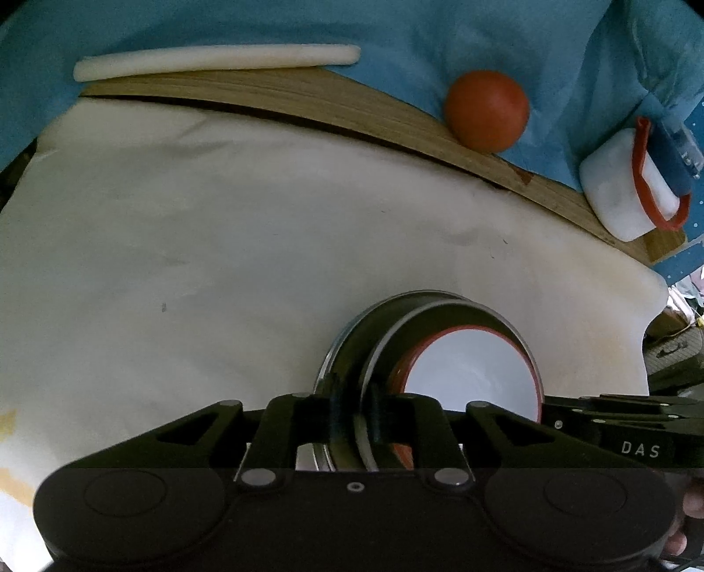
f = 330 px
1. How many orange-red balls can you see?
One
2. Given the spot at (341, 187) and the spot at (125, 416), return the one farther from the camera.
spot at (341, 187)
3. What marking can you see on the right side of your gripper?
The letters DAS
4. Tell me which of the spot at (307, 101) and the spot at (631, 327) is more distant from the lens.
spot at (631, 327)
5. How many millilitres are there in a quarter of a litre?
There are 250 millilitres in a quarter of a litre.
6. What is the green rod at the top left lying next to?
The rod is white, not green; it's by a wooden edge
